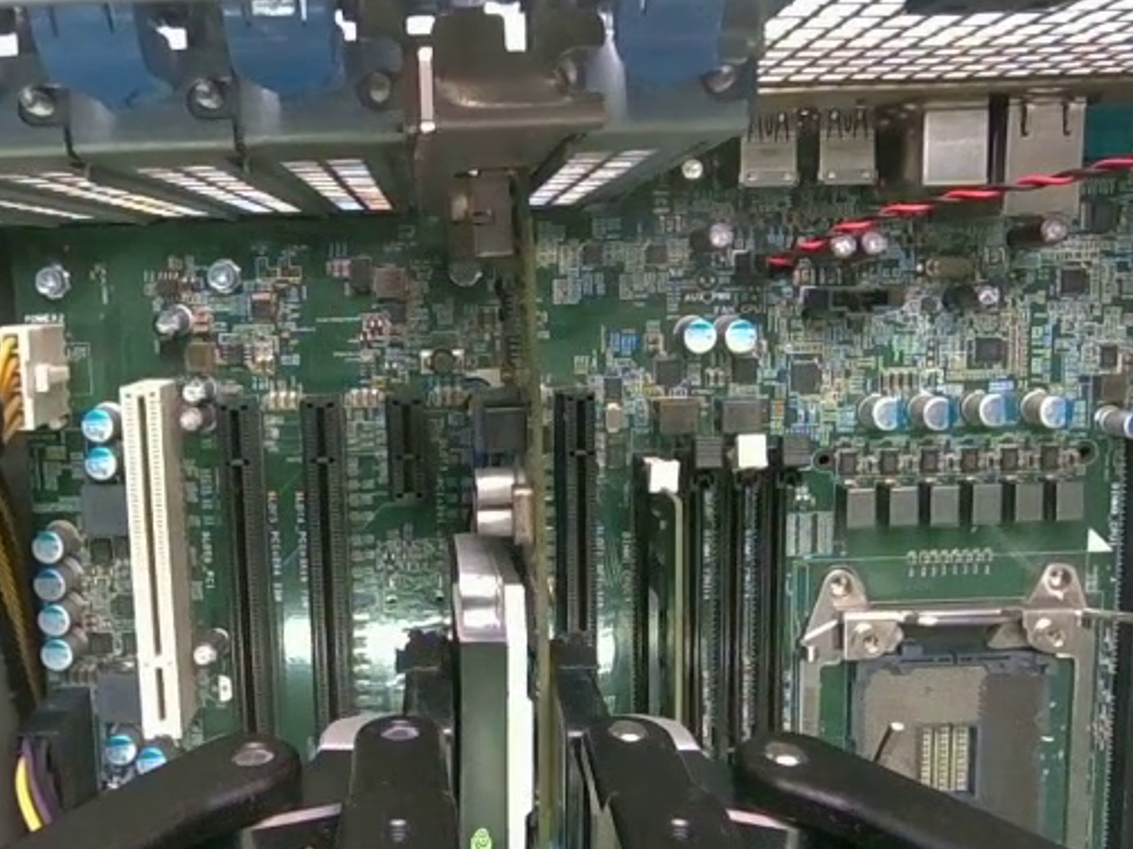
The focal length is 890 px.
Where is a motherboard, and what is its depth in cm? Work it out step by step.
Position in the image: (834, 483)
Edges: (33, 497), (1120, 514)
Size in the image = √((1120 - 33)² + (514 - 497)²) = 1087 px
True size ≈ 27.5 cm
Distance = focal length · true size / size in the image = 890 · 27.5 / 1087 = 22.5 cm
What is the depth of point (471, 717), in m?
0.141
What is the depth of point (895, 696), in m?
0.225
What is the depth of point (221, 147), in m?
0.108
